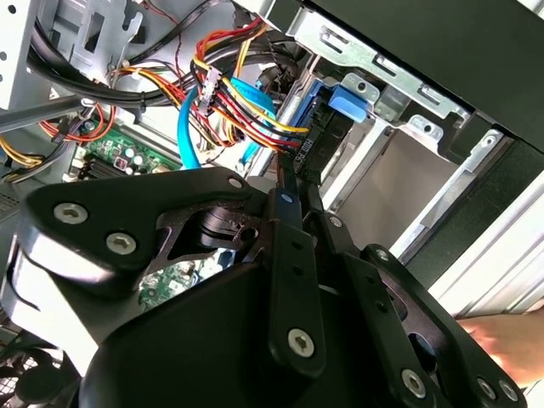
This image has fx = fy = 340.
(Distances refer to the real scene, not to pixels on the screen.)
A straight line from the spot at pixel (530, 159) to the spot at pixel (119, 316) would be 6 inches long.
distance from the spot at pixel (154, 188) to the spot at pixel (161, 74) is roughly 9 inches
The spot at pixel (161, 74) has a depth from the camera of 11 inches.
The z-distance from the camera to the spot at pixel (530, 159) is 5 inches.
The depth of the spot at pixel (154, 188) is 3 inches.
The spot at pixel (269, 315) is at a depth of 3 inches.
In this image, the depth of the spot at pixel (474, 382) is roughly 3 inches.
